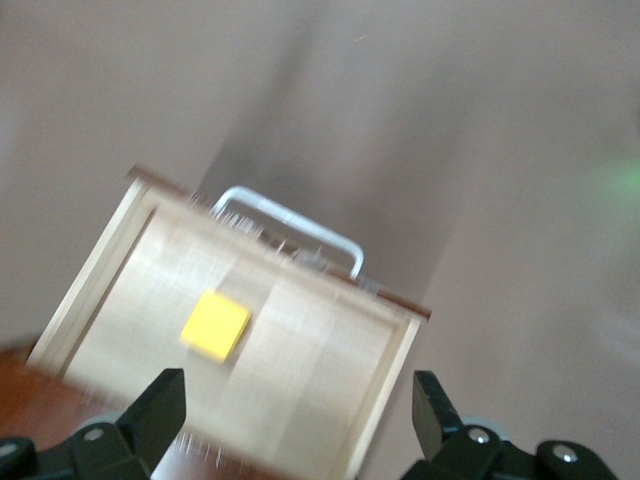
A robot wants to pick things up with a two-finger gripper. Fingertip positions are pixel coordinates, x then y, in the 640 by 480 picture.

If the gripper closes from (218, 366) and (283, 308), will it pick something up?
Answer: No

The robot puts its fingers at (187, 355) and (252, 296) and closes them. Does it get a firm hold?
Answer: Yes

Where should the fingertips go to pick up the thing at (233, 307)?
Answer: [[185, 308], [250, 342]]

